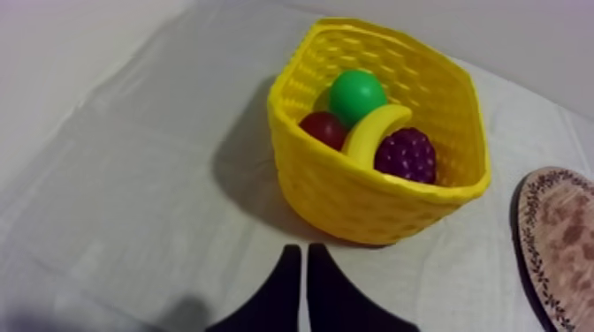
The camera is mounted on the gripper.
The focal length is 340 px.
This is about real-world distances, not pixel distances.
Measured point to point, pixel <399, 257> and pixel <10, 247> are 37.4 centimeters apart.
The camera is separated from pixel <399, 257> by 27.8 centimeters.
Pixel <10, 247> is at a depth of 24.4 centimeters.
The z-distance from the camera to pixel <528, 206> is 31.5 centimeters.
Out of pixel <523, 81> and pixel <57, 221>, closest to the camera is pixel <57, 221>.
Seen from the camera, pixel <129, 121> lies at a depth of 36.2 centimeters.
